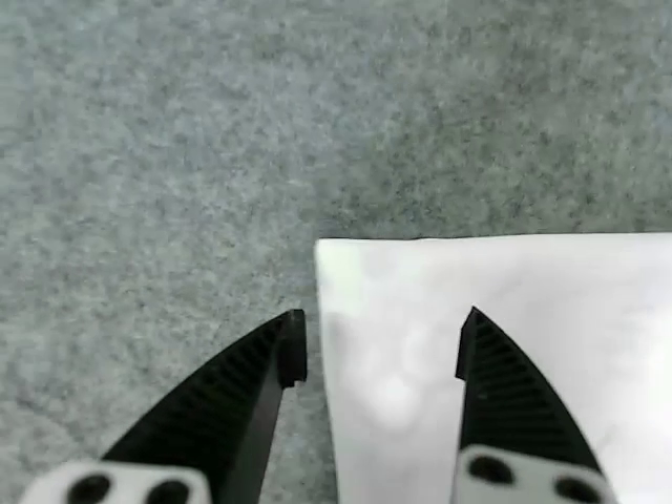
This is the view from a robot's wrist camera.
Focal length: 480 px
closest between the spot at pixel (330, 47) and the spot at pixel (194, 391): The spot at pixel (194, 391)
Distance (the spot at pixel (648, 125), the spot at pixel (448, 219)): 7.1 centimetres
the spot at pixel (453, 164) observed depth: 15.2 centimetres
camera range gap the spot at pixel (648, 125) over the spot at pixel (163, 431): 6.9 centimetres
